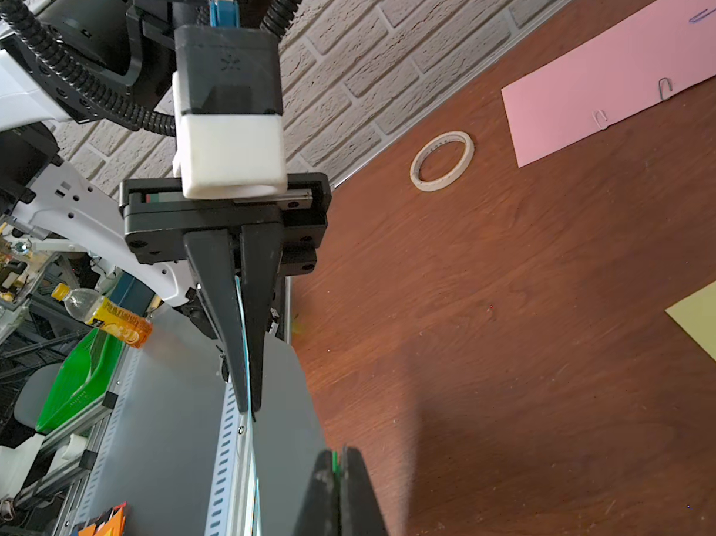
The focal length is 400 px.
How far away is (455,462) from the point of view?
0.334m

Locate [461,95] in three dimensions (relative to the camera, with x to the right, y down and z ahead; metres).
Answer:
(0.151, -0.239, 0.582)

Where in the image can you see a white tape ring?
(440, 160)

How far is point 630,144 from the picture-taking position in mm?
375

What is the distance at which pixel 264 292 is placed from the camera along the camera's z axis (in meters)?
0.195

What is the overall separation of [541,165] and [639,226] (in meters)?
0.123

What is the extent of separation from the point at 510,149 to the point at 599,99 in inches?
3.80

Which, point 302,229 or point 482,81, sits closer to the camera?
point 302,229

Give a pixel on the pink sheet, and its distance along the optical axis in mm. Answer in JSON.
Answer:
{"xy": [633, 68], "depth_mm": 415}

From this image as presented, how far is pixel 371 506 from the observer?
0.077 m

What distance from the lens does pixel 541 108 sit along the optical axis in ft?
1.540

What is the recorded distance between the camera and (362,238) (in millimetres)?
563

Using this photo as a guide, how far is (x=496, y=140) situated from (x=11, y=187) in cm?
52.3

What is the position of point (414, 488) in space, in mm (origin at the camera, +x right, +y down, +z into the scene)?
(47, 172, 343)

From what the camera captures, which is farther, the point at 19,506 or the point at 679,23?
the point at 19,506

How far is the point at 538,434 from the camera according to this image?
30.6cm

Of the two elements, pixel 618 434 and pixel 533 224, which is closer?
pixel 618 434

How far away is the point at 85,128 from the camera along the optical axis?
0.670 metres

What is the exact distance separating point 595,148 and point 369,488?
1.373ft
